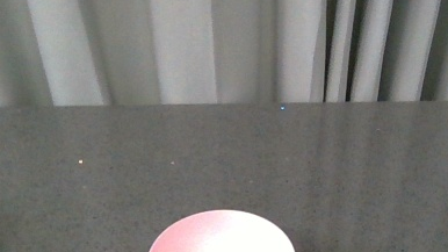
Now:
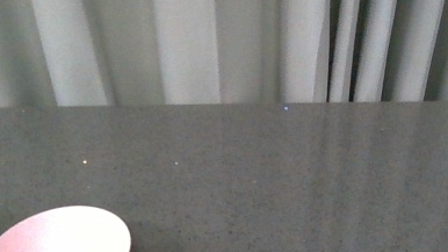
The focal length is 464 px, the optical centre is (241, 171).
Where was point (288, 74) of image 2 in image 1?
[285, 74]
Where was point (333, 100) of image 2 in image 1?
[330, 100]
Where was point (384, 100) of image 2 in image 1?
[381, 100]
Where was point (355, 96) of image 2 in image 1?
[352, 96]
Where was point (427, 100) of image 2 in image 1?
[424, 100]
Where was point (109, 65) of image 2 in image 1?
[106, 65]
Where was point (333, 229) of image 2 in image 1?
[329, 229]
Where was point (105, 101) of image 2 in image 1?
[101, 101]
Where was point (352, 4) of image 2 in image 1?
[348, 3]
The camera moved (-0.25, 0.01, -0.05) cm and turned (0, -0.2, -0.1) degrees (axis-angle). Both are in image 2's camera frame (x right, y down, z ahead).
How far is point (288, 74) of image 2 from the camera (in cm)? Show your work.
Match in image 1: (285, 74)
Lens distortion: small
With the camera's turn undone = (285, 74) rotated by (0, 0.2, 0.1) degrees = (287, 74)
Parallax in x = 287 - 288 = -1 px, too small to triangulate
Depth ≈ 71.9 cm
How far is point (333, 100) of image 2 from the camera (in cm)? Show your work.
Match in image 1: (330, 100)
Lens distortion: small
With the camera's turn undone = (330, 100) rotated by (0, 0.2, 0.1) degrees = (332, 100)
Parallax in x = 332 - 333 = -1 px, too small to triangulate
Depth ≈ 73.2 cm
